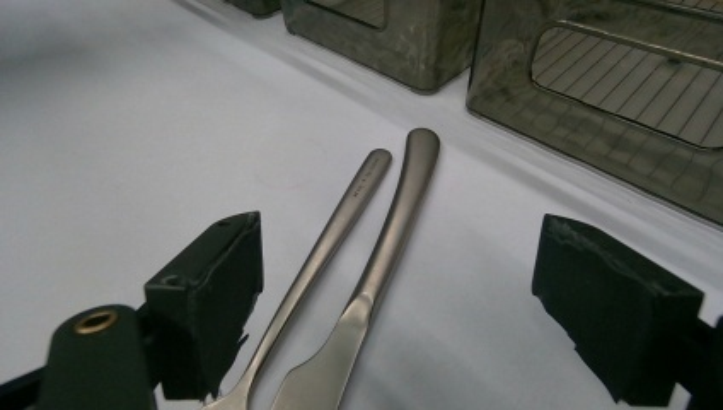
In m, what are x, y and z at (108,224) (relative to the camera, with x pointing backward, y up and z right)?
(-0.178, -0.010, -0.122)

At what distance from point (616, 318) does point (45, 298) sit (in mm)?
200

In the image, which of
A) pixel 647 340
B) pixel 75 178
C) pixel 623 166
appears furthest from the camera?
pixel 75 178

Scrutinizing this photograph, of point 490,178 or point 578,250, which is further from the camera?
point 490,178

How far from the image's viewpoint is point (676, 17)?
12.8cm

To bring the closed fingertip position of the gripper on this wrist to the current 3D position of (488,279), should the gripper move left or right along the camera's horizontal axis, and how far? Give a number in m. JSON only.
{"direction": "right", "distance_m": 0.041}

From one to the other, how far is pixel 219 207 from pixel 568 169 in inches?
6.76

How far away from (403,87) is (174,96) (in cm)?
15.3

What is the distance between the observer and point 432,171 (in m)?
0.182

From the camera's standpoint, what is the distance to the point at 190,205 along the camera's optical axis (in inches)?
7.19

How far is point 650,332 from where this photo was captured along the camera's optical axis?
0.062m

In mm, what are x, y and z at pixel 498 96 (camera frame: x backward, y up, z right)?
(-196, 57, 73)

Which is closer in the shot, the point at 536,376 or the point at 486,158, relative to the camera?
the point at 536,376

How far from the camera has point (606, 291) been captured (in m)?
0.072

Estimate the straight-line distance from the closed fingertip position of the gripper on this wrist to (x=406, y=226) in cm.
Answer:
5.2

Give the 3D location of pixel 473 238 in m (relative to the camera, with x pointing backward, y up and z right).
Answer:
(-0.159, -0.014, 0.048)

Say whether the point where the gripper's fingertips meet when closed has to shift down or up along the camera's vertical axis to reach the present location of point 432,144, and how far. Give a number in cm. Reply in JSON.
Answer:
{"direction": "up", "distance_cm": 3.8}

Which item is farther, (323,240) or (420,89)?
(420,89)

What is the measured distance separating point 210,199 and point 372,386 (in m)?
0.119

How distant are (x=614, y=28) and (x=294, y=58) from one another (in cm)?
19.9

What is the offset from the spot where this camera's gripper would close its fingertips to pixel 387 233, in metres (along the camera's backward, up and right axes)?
(-0.049, -0.006, 0.003)

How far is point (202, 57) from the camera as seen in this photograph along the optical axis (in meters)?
0.283

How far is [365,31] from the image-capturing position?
233mm

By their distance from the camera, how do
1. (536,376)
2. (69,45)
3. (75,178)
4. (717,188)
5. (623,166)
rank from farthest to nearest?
(69,45), (75,178), (623,166), (717,188), (536,376)

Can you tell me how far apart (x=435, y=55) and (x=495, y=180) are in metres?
0.083

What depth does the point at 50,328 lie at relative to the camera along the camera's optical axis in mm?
144

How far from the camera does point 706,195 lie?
151 millimetres
